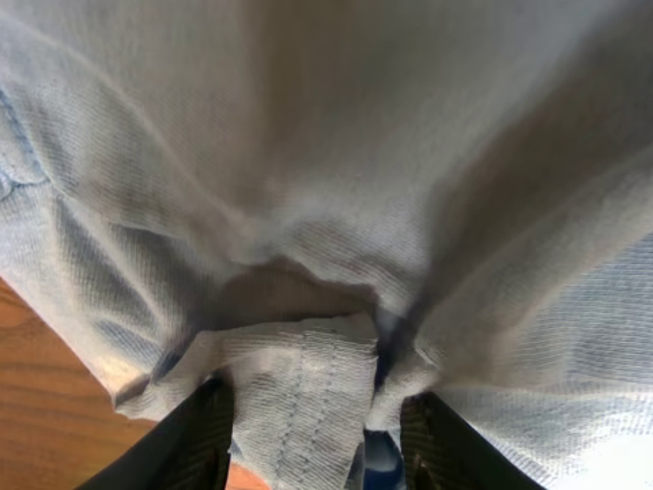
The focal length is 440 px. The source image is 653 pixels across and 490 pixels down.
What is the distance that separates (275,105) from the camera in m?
0.077

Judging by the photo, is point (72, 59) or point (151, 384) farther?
point (151, 384)

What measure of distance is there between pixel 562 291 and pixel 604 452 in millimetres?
42

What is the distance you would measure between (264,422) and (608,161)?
0.279ft

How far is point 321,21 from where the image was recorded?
0.227ft

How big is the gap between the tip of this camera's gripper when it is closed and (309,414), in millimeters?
4

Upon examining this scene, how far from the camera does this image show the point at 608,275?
0.080 metres

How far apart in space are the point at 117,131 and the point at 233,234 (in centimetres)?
2.9

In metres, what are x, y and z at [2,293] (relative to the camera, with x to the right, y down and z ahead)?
(-0.081, 0.012, 0.108)

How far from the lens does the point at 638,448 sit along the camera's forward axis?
3.70 inches

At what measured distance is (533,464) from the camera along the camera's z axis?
100mm

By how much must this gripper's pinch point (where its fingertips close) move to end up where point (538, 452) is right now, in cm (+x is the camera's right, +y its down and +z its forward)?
(4.9, 1.2, 0.3)

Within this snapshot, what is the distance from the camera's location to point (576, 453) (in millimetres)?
96

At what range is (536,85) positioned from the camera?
2.83 inches

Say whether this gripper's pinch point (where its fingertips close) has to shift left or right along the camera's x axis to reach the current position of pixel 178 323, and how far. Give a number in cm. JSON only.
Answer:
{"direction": "left", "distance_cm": 3.1}

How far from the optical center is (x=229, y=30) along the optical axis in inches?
2.80

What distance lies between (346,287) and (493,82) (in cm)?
4.8

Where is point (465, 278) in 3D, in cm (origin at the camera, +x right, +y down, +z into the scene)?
(2.8, 0.7, 8.8)

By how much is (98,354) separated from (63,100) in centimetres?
6.3

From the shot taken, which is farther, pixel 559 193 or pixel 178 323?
pixel 178 323

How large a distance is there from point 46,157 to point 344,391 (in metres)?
0.076

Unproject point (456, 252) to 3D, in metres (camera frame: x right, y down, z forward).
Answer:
(0.026, 0.001, 0.087)

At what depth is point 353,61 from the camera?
0.072 meters

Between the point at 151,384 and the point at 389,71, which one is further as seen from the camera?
the point at 151,384

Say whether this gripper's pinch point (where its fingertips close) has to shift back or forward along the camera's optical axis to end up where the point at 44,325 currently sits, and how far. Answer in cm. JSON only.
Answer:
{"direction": "forward", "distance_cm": 1.8}
